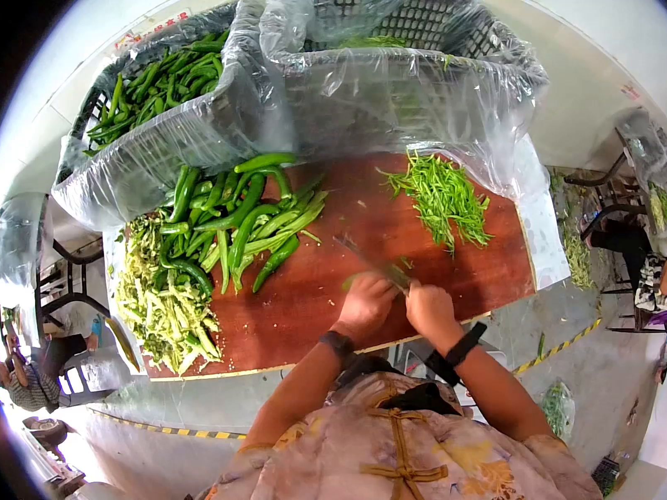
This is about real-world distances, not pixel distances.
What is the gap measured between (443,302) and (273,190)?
1.260ft

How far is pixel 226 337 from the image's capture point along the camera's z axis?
1.534 feet

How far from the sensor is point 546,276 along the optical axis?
48.9cm

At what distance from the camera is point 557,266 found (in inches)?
19.48

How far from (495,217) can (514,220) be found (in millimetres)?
66

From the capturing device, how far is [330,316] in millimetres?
480

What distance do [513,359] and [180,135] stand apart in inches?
66.65

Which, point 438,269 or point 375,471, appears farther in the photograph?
point 438,269

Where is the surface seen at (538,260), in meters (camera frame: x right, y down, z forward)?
(0.511, 0.018, 0.495)

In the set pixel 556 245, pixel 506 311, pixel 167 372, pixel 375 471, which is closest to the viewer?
pixel 375 471

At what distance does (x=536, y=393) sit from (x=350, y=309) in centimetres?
163.6

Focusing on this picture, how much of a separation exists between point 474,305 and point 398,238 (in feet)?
0.73

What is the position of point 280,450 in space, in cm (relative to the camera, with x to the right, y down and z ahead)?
(-5.8, 18.5, 18.3)

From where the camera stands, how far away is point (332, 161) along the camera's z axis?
51.7 cm

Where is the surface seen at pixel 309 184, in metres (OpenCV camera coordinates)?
(-0.051, -0.134, 0.513)

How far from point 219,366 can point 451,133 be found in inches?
25.43

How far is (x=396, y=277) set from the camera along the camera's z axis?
48.3 cm

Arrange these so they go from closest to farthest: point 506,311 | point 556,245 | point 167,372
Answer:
point 167,372
point 556,245
point 506,311

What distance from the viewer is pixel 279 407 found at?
28.8 centimetres

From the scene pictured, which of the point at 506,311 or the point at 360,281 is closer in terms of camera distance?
the point at 360,281

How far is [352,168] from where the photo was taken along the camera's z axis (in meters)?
0.52

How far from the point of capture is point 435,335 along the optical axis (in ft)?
1.16
